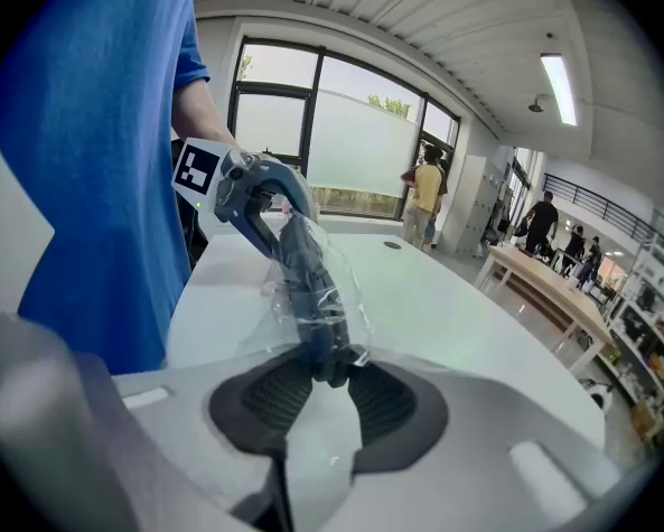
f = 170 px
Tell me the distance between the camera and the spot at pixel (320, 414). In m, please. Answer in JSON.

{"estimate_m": 0.12}

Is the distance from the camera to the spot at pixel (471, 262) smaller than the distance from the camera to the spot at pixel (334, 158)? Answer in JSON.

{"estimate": false}

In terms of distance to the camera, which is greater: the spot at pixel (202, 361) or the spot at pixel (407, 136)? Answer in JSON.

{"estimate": "spot at pixel (407, 136)"}

